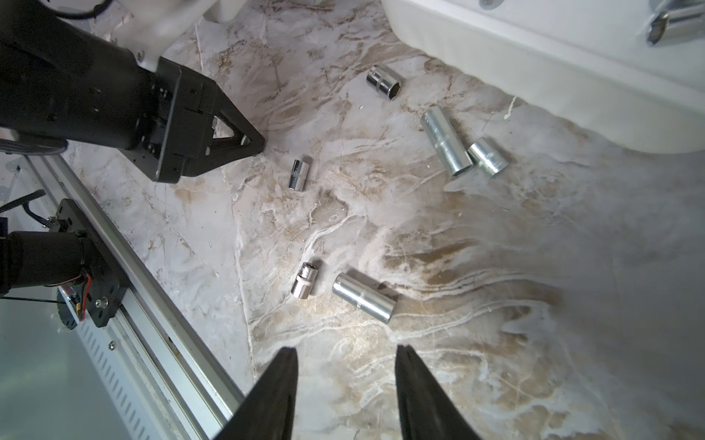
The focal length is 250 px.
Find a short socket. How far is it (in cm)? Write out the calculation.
Location: (307, 274)
Edge pixels: (297, 297), (312, 264)
Size in the image = sqrt((312 - 297)^2 + (297 - 264)^2) = 36 px
True size ≈ 2.8 cm
Distance from the camera = focal length * true size / size in the image = 250 * 2.8 / 36 = 19.4 cm
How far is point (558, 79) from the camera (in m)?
0.121
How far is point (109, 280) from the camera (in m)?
0.309
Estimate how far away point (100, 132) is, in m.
0.138
